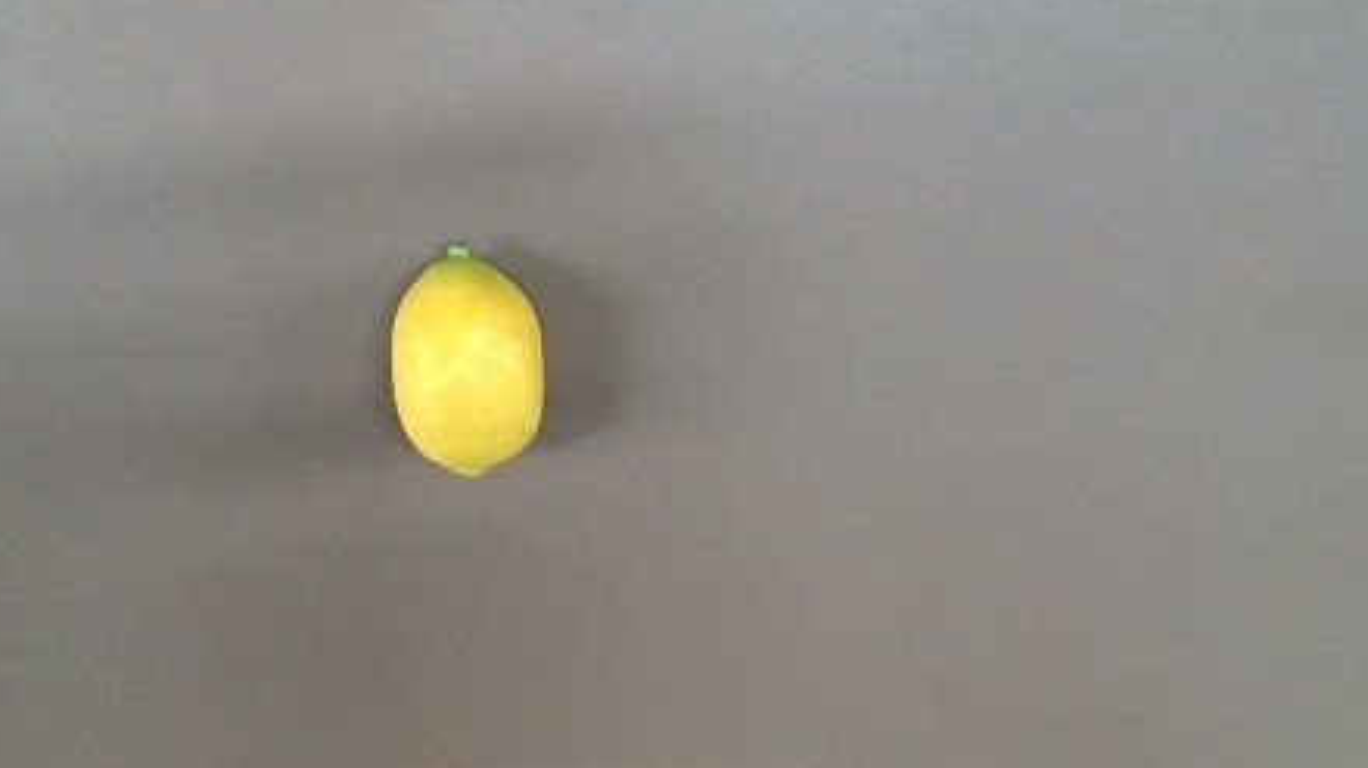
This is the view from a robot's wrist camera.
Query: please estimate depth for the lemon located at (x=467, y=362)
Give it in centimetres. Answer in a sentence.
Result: Measured from the camera, the lemon located at (x=467, y=362) is 45.9 centimetres away.
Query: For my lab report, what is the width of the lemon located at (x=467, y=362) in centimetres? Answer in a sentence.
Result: The width across the lemon located at (x=467, y=362) works out to 6.1 centimetres.
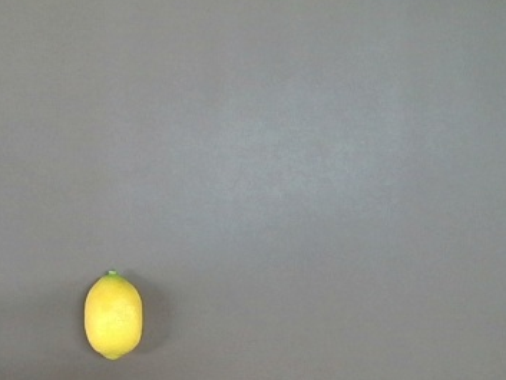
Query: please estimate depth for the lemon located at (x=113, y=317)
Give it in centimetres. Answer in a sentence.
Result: Measured from the camera, the lemon located at (x=113, y=317) is 56.0 centimetres away.
